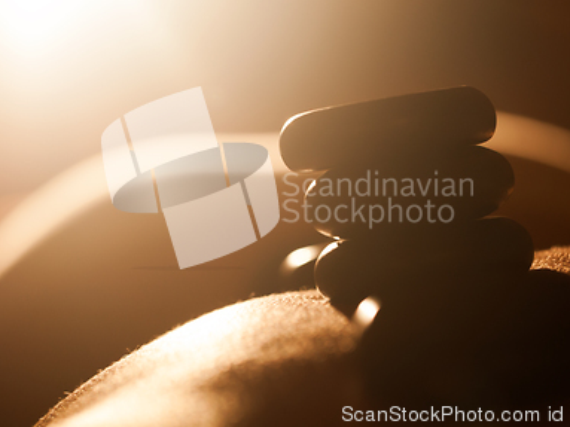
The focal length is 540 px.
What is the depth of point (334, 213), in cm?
18.0
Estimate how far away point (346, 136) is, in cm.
17.2
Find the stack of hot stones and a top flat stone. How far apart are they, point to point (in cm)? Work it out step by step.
Stack of hot stones: pixel (429, 247), depth ~ 16.8 cm
Top flat stone: pixel (386, 127), depth ~ 16.9 cm
Gap across the image ~ 4.0 cm
Depth gap = 16.9 - 16.8 = 0.1 cm
Distance = sqrt(gap across the image**2 + depth gap**2) = sqrt(4.0**2 + 0.1**2) = 4.0 cm
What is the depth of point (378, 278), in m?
0.173
